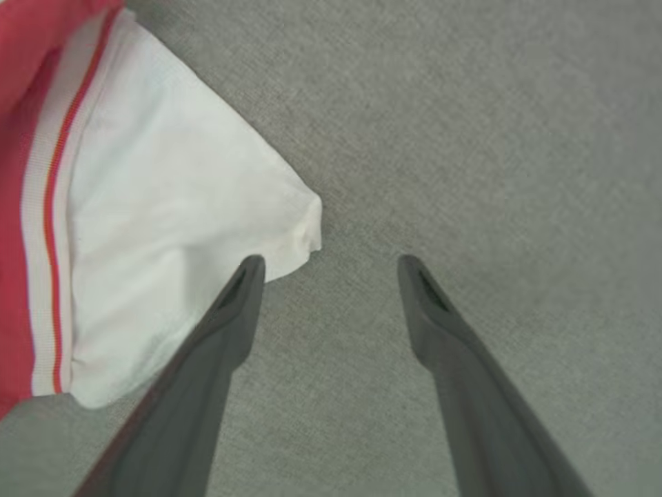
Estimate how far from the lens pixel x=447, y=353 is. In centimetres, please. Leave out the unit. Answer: 8
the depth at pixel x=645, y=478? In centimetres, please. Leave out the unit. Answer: 21
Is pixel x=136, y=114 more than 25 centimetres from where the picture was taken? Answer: no
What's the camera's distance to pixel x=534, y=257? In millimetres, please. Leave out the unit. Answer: 171
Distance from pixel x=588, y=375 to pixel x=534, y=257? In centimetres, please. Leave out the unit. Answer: 8
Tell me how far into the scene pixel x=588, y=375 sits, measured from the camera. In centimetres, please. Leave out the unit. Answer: 19
